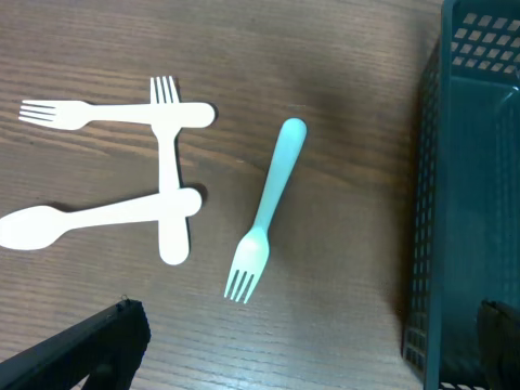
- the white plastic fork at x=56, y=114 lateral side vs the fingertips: left
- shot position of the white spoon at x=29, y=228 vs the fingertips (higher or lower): higher
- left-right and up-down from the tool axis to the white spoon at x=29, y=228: left by 0.215 meters and down by 0.069 meters
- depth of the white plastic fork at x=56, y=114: 0.300 meters
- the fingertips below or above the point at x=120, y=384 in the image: above
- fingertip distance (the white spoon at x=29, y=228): 0.277 meters
